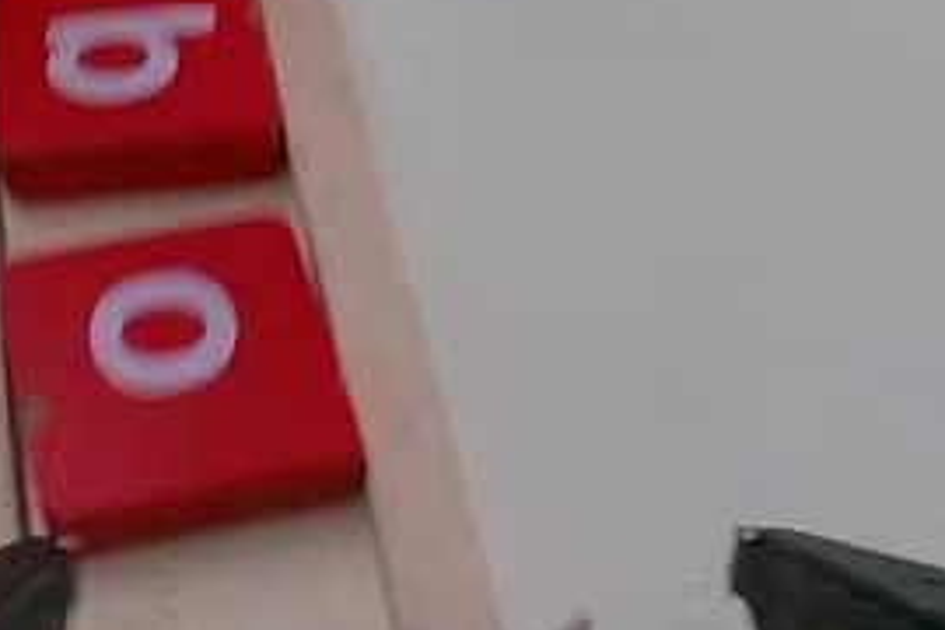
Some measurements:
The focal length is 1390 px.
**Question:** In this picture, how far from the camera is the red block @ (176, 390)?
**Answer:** It's roughly 139 mm from the lens.

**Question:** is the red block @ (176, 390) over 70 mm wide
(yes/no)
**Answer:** no

